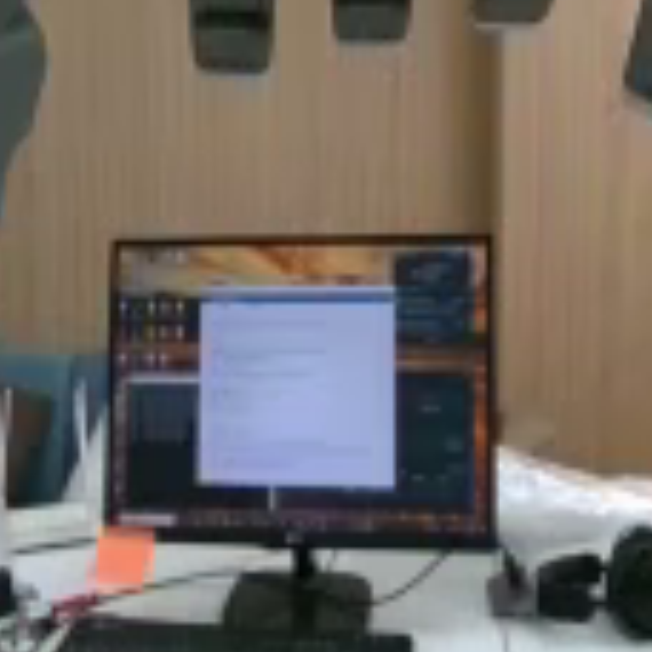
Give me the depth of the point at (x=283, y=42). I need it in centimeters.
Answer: 275.4 centimeters.
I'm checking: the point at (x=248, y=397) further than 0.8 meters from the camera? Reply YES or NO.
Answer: YES.
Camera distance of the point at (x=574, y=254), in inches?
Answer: 102.2 inches.
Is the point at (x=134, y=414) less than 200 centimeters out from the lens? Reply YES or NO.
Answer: YES.
